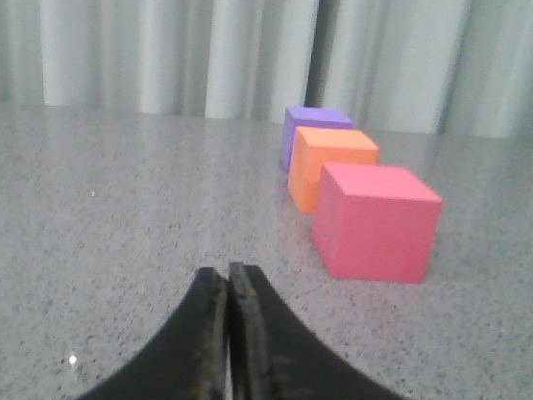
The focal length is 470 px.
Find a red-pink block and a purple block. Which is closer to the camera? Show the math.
Red-pink block: at (375, 218), depth ≈ 29.0 cm
Purple block: at (323, 117), depth ≈ 48.6 cm
Compare the depths: 29.0 < 48.6
Answer: red-pink block
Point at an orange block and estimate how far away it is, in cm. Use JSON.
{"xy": [318, 146], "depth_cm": 37.7}
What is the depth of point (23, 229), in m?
0.33
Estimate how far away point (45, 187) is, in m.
0.40
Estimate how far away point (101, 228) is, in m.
0.34
